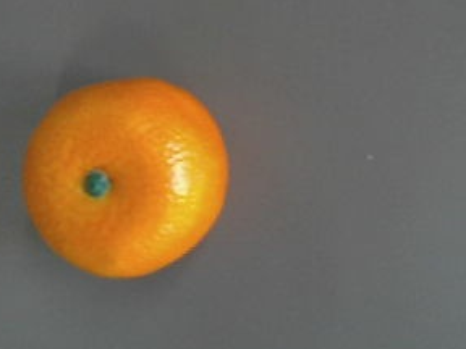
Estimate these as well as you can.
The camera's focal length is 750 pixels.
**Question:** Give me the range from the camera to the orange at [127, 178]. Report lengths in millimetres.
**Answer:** 254

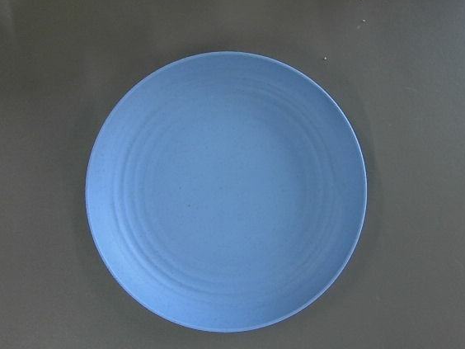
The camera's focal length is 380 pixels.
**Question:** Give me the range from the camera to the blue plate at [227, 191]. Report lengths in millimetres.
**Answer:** 332

